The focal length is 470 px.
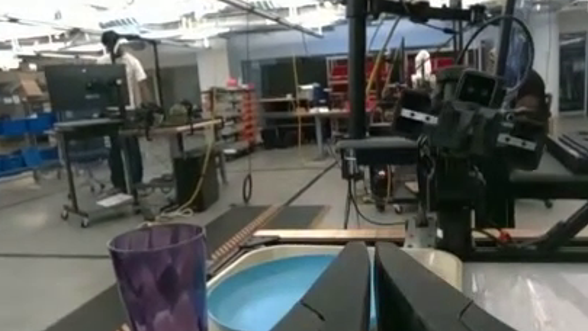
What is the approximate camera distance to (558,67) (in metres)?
4.611

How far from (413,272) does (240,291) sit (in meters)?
0.562

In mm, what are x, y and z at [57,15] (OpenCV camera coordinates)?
(-2531, -1611, 5267)

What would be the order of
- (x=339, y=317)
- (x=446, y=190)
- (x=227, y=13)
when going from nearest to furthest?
1. (x=339, y=317)
2. (x=446, y=190)
3. (x=227, y=13)

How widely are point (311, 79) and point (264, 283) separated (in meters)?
4.875

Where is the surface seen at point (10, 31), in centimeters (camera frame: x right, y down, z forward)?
(-297.7, -141.4, 519.8)

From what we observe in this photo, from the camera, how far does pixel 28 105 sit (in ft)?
15.744

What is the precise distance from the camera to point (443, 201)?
29.54 inches

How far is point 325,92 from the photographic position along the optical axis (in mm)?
5281

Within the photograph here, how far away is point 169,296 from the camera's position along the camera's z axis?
43.4cm

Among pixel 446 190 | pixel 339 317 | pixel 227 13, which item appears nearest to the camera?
pixel 339 317

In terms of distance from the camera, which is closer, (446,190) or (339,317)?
(339,317)

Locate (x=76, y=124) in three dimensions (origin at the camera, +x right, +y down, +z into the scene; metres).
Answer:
(-1.826, -0.345, 4.102)

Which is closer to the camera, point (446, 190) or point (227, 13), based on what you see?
point (446, 190)

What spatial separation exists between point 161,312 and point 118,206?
385.5 cm

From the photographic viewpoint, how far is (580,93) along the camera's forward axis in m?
4.558

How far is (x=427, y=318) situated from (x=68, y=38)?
5988 millimetres

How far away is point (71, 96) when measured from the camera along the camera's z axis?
4225 millimetres

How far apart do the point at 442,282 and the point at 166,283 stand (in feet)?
1.270

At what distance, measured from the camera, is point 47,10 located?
17.148ft

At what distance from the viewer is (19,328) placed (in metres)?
2.272

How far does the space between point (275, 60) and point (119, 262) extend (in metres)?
5.104
